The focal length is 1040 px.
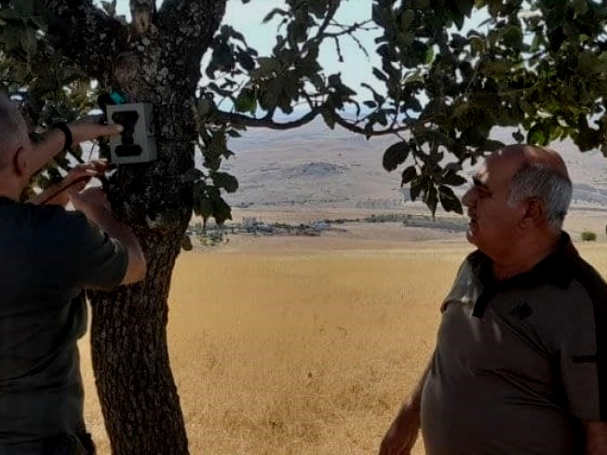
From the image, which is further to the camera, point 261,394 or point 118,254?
point 261,394

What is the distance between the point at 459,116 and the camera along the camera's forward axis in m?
3.35

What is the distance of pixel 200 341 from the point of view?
11.8 metres

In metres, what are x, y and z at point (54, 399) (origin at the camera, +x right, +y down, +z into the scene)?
(-0.64, 0.45, 2.64)

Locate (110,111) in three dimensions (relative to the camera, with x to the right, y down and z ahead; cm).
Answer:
(-60, -36, 318)

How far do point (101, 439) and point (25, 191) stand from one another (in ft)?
17.1

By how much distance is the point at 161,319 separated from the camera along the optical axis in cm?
363

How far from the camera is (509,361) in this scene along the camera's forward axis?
286cm

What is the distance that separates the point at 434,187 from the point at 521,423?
1022 millimetres

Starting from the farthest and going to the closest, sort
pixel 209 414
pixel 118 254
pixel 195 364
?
1. pixel 195 364
2. pixel 209 414
3. pixel 118 254

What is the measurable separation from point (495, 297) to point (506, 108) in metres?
0.73

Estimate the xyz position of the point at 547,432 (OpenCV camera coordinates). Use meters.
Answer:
(0.65, 0.55, 2.85)

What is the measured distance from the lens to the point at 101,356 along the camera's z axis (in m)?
3.57

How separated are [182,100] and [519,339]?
133 centimetres

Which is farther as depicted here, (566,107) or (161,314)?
(566,107)

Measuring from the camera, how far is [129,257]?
276cm

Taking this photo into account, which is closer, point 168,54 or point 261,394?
point 168,54

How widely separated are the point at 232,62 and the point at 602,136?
1.95 metres

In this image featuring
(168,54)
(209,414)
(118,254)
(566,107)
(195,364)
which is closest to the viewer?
(118,254)

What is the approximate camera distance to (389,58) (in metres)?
3.21

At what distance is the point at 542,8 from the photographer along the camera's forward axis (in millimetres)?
3602

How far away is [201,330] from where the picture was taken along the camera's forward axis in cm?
1256

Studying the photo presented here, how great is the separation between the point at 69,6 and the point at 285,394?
21.8 ft
